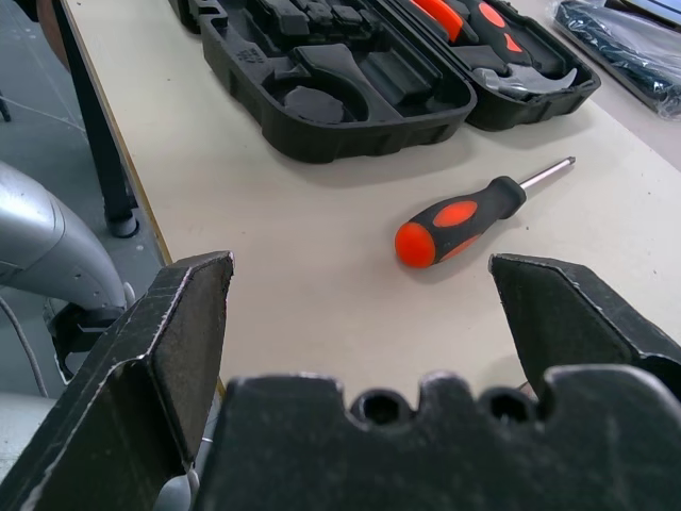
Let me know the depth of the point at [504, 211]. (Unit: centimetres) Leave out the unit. 23.3
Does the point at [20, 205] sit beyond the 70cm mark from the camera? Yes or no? no
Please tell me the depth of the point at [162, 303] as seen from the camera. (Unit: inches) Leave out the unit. 2.6
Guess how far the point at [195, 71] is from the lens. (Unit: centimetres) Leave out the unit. 24.5
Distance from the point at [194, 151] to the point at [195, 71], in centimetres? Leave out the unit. 6.9
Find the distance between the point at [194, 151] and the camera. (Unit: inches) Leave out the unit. 8.2
